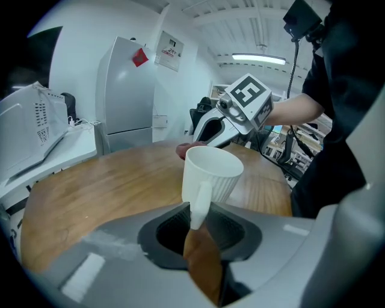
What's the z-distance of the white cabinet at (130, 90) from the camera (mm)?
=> Roughly 602 millimetres.
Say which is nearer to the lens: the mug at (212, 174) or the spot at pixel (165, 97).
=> the mug at (212, 174)
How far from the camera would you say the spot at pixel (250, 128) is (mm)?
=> Maybe 153 millimetres.
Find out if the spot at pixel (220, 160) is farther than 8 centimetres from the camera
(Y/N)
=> Y
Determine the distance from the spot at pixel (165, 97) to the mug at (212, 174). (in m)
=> Around 1.517 metres, point to point.
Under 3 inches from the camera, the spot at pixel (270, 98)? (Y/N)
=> N
